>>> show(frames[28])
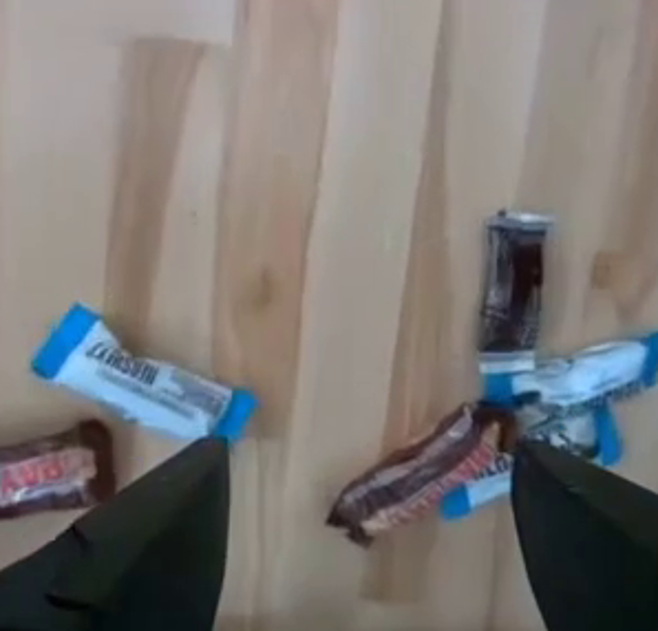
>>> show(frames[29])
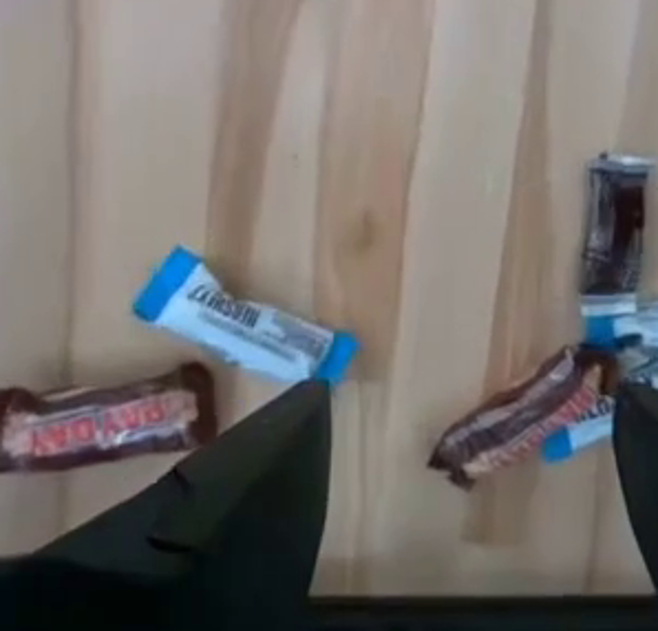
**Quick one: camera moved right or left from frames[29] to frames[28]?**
Right

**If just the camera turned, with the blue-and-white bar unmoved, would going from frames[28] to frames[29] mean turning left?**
Yes

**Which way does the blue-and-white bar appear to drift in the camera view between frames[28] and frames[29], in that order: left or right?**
Right

